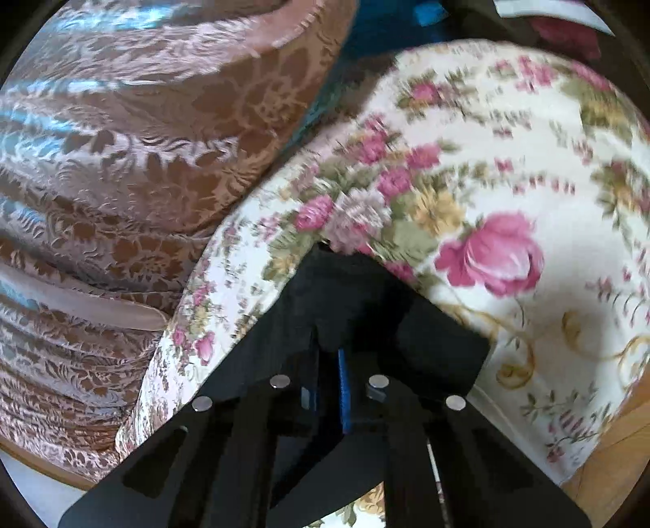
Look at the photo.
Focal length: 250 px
the surface at (433, 414) or the surface at (165, 115) farther away: the surface at (165, 115)
farther object (the surface at (136, 348) | the surface at (526, 188)): the surface at (136, 348)
viewer distance to the surface at (445, 240): 15.9cm
